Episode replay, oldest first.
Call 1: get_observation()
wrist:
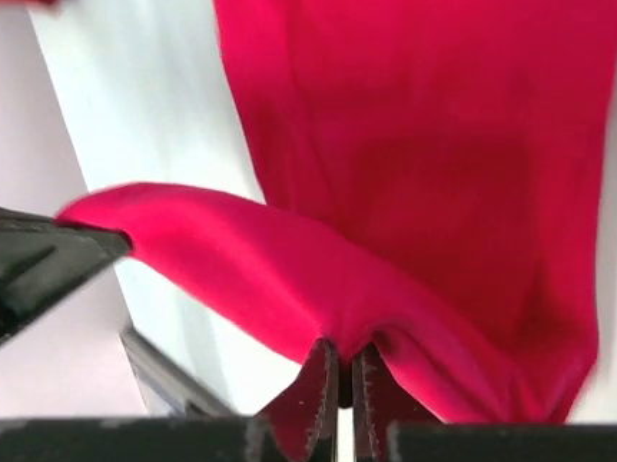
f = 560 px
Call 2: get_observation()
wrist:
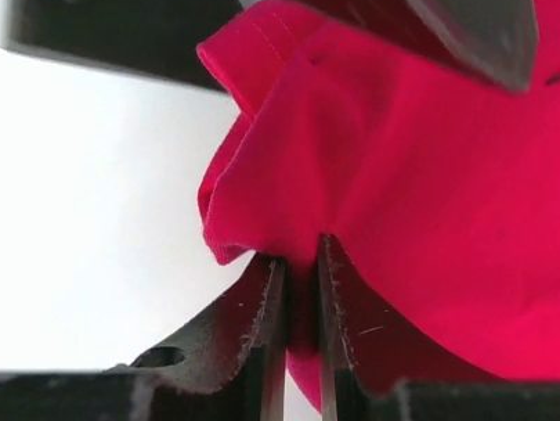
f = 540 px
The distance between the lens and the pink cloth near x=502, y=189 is eighteen centimetres.
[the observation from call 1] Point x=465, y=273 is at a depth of twenty-seven centimetres.
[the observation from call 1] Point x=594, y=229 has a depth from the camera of twenty-three centimetres.
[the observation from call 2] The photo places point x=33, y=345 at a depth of twenty-one centimetres.
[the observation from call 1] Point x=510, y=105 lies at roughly twenty-three centimetres from the camera.
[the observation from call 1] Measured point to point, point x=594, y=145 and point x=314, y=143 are fifteen centimetres apart.
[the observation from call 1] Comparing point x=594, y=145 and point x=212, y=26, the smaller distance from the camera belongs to point x=594, y=145.
